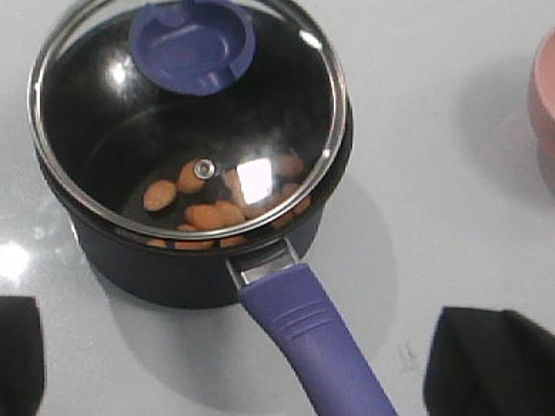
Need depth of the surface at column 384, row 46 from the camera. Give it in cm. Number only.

53.0

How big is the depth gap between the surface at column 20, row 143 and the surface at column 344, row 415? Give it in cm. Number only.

17.0

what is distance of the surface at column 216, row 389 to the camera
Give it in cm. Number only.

39.1

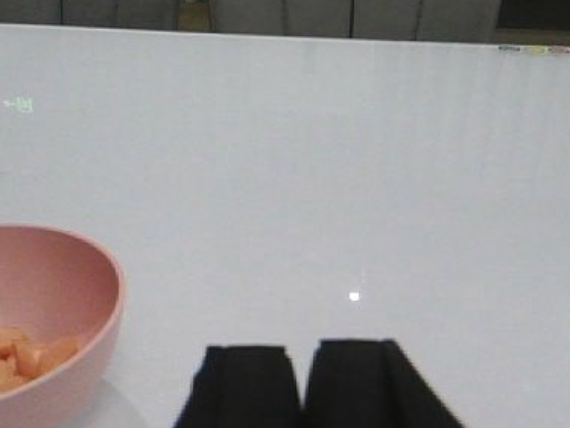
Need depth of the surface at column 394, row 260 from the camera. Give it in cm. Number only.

46.3

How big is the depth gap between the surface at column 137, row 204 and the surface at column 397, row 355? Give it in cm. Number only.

40.1

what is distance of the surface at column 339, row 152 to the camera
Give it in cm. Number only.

60.0

